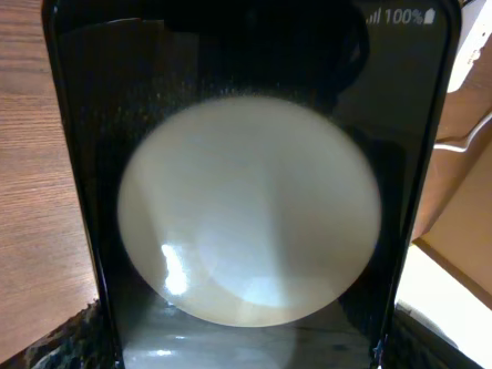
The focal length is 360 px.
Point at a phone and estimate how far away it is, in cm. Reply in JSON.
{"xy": [352, 59], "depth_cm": 6.3}
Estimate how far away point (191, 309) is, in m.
0.084
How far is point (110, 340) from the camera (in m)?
0.089
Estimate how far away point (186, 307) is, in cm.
8.4
